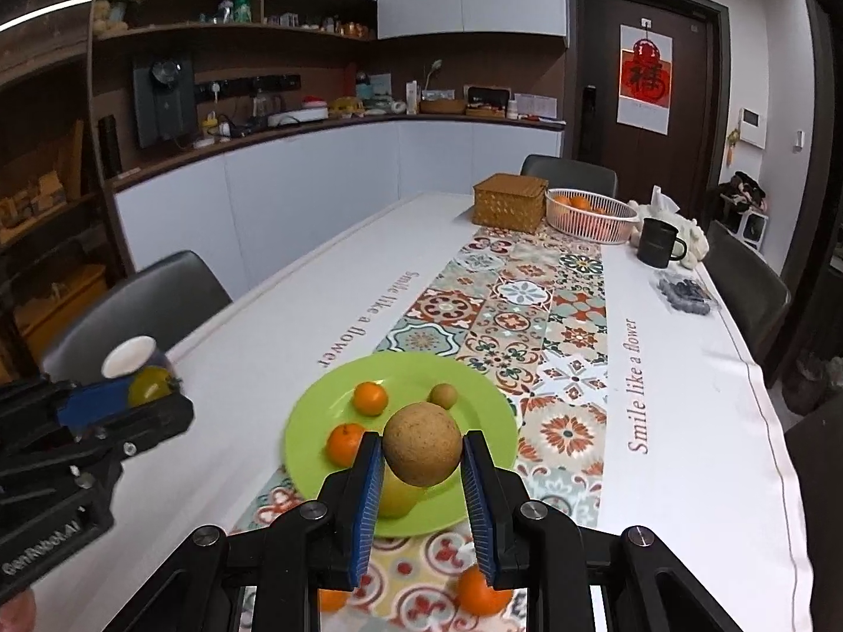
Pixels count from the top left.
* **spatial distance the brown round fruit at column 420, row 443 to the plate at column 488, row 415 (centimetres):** 25.1
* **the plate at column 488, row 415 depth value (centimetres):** 34.6
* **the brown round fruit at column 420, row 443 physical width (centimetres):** 2.5
